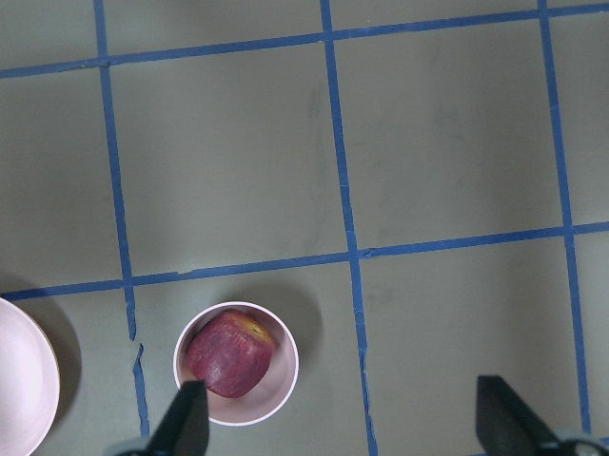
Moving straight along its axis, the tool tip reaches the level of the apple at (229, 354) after 241 mm.
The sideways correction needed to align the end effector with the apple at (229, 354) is 85 mm to the left.
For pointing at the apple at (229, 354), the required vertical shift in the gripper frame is down.
